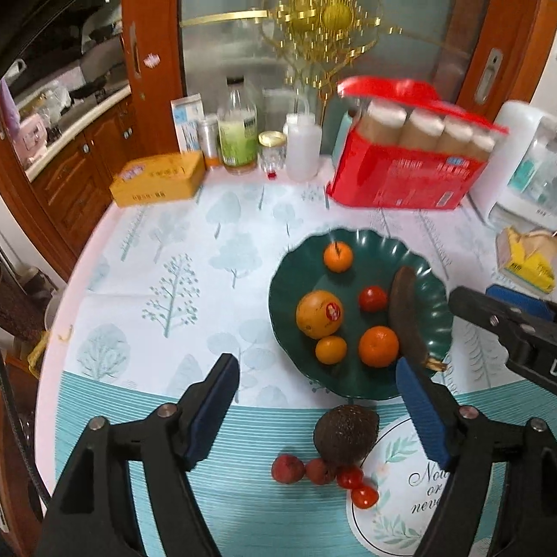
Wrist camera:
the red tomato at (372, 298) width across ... 1.4 inches
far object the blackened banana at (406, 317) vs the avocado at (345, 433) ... the blackened banana
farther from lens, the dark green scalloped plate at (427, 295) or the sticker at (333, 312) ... the dark green scalloped plate
